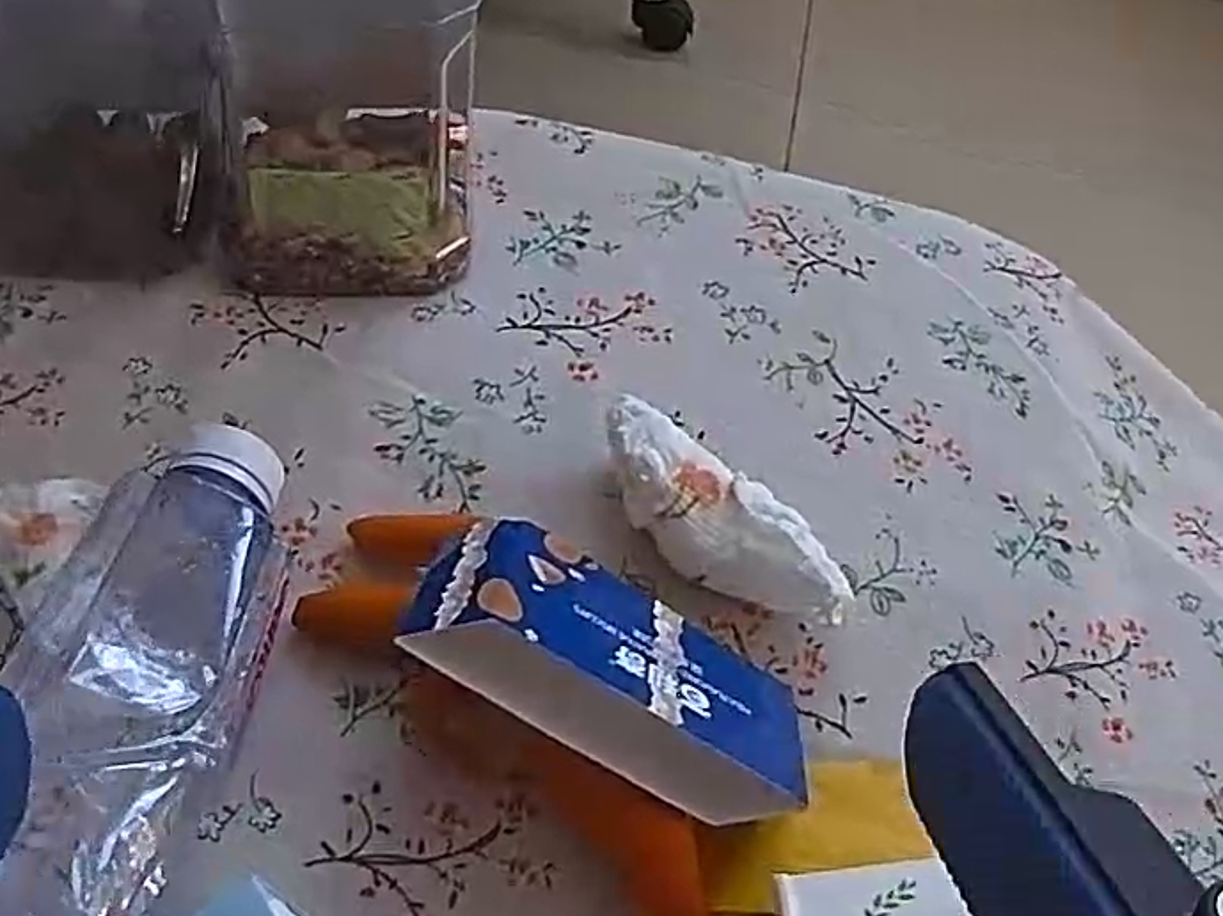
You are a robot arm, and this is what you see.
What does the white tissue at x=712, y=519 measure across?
33 millimetres.
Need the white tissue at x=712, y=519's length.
84 millimetres.
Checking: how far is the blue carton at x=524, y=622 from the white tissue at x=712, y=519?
84 millimetres.
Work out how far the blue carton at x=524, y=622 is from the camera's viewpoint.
242 millimetres.
